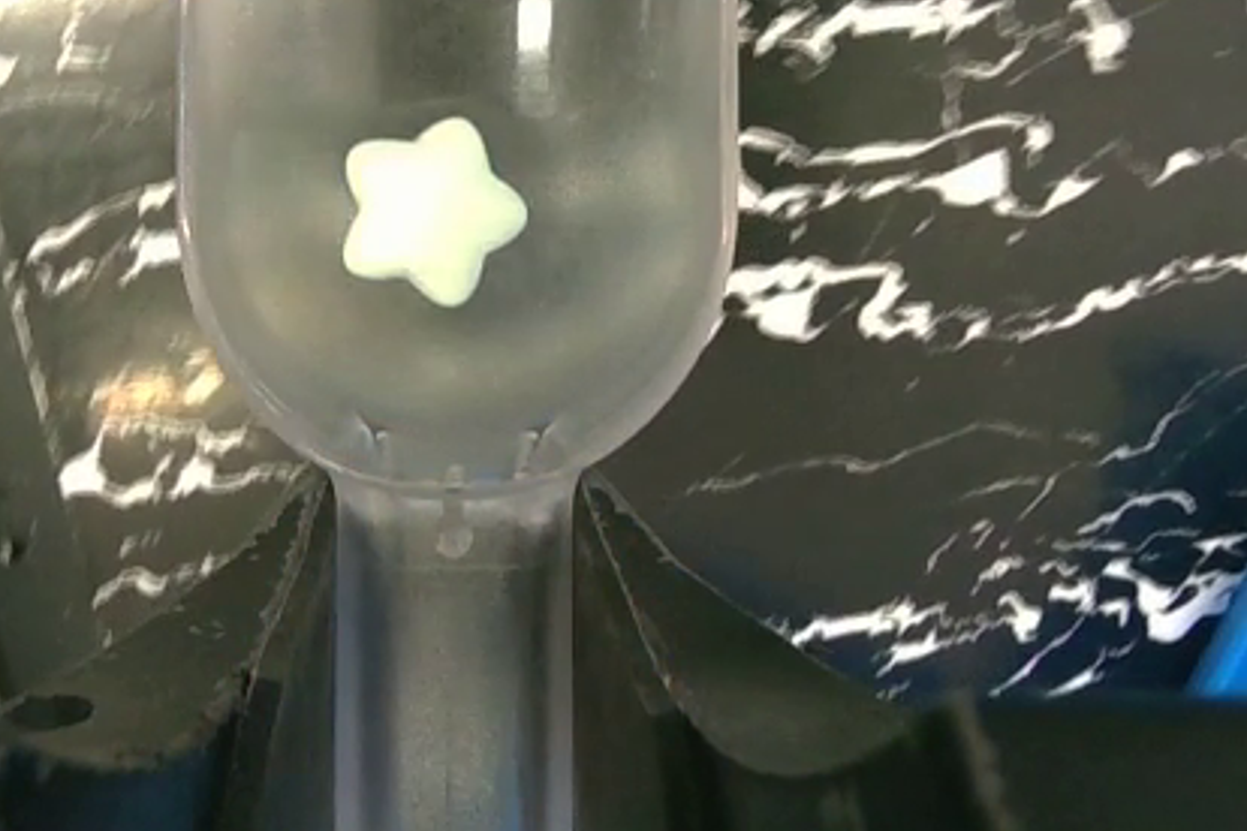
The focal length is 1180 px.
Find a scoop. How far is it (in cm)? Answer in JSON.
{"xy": [462, 121], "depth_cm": 11.5}
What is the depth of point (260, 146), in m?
0.117
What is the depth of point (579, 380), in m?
0.119
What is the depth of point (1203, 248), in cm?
34.3
